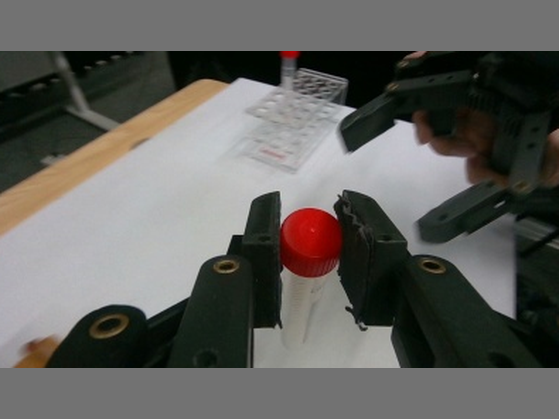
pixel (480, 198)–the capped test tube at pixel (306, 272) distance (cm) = 10.8
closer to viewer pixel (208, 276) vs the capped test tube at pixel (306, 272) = pixel (208, 276)
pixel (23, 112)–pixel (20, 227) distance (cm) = 180.7
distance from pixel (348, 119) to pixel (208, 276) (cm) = 17.4
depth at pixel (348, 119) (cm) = 21.0
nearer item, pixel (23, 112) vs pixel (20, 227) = pixel (20, 227)
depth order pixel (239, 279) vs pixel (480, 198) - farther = pixel (480, 198)
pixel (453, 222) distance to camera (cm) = 14.9
